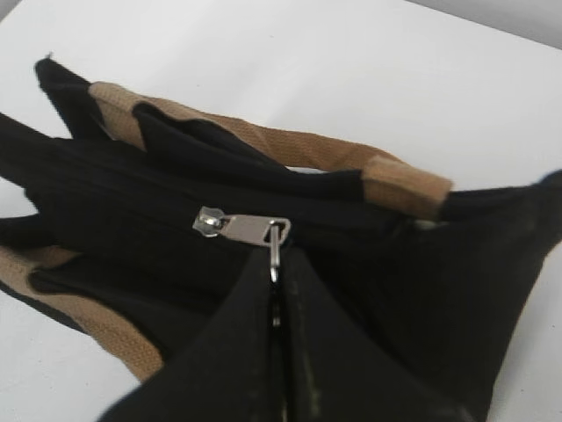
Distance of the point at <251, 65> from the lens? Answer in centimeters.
Around 38.6 cm
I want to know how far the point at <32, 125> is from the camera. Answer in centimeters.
Around 45.0 cm
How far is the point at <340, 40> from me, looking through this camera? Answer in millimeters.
Around 366 mm
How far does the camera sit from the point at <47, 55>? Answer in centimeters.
Around 48.4 cm
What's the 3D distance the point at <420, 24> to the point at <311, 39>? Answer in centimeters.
Around 9.0 cm
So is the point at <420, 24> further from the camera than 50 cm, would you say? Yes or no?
No
